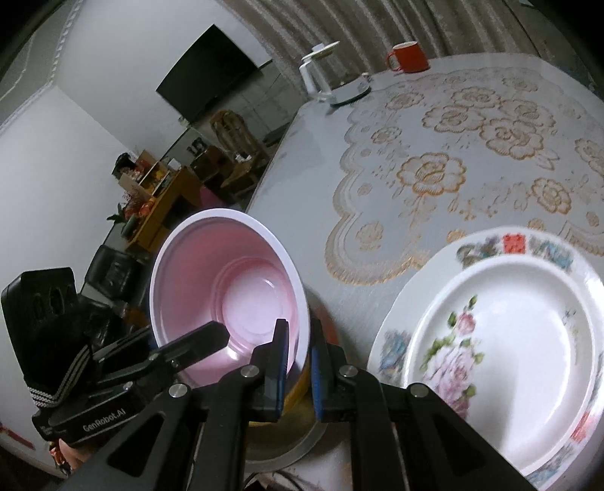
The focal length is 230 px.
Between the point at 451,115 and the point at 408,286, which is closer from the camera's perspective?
the point at 408,286

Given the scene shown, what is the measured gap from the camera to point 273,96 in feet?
5.404

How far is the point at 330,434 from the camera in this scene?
0.157 metres

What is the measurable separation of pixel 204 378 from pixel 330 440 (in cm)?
11.7

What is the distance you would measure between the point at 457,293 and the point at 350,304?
10.6 centimetres

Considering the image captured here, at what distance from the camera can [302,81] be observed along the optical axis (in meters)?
1.412

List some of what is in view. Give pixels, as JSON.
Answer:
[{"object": "flowered plate", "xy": [491, 339]}]

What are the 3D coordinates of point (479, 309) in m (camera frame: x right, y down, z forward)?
(0.131, 0.033, 0.127)

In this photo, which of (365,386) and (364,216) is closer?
(365,386)

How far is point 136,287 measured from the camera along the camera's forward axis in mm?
2159

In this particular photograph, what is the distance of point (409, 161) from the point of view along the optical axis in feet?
0.876

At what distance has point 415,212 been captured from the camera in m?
0.225

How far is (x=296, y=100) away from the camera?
64.67 inches

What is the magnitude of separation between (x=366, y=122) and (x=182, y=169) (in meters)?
2.751

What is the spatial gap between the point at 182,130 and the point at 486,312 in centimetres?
285.5

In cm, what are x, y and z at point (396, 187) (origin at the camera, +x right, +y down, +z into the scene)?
(12.3, -9.4, 25.7)

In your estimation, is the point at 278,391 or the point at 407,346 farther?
the point at 407,346

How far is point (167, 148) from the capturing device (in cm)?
232.7
